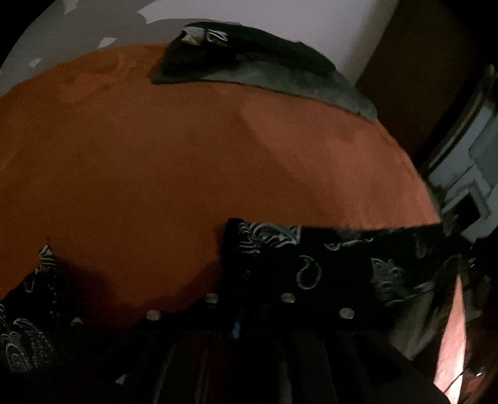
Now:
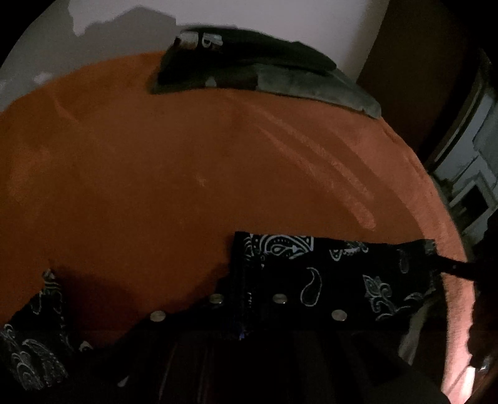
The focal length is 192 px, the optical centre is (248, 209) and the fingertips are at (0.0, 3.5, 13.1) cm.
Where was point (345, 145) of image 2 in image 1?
[340, 144]
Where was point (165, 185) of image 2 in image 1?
[164, 172]
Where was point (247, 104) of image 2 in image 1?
[248, 99]
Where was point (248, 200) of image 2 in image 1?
[244, 189]
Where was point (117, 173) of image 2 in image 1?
[118, 159]
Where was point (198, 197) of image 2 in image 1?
[194, 185]
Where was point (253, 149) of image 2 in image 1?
[251, 142]
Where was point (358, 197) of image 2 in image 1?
[350, 194]
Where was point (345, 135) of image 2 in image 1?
[340, 134]
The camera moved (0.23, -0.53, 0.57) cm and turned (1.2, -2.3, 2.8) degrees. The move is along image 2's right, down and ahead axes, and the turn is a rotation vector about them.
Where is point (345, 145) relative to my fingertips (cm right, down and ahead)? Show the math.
In image 1: (340, 144)
Lens distortion: too large to triangulate
Estimated depth ~ 23.0 cm
Right of the camera ~ 13.4 cm
Down from the camera ~ -8.9 cm
From the fingertips = (right, down, depth) - fingertips = (13.4, -8.9, 23.0) - (0.0, 3.5, 13.1) = (13.4, -12.4, 9.9) cm
Between the fingers? no
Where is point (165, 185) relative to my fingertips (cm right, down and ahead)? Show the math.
In image 1: (164, 172)
Lens distortion: small
Without the rotation = (164, 172) rotated by (-1.2, 2.3, -2.8) degrees = (172, 181)
Parallax in x = 172 - 165 = 7 px, too small to triangulate
Estimated depth ~ 14.2 cm
Right of the camera ~ -6.7 cm
Down from the camera ~ -1.9 cm
From the fingertips = (right, down, depth) - fingertips = (-6.7, -1.9, 14.2) - (0.0, 3.5, 13.1) = (-6.7, -5.4, 1.1) cm
Between the fingers? no
